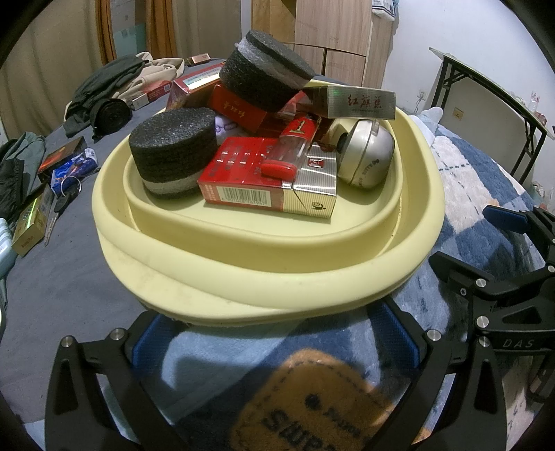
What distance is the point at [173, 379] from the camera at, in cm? 7
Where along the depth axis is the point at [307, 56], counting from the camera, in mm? 1398
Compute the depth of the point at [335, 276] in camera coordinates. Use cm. 7
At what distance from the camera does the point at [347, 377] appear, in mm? 74
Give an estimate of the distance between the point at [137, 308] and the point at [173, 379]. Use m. 0.05
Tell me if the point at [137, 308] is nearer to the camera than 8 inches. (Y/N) Y
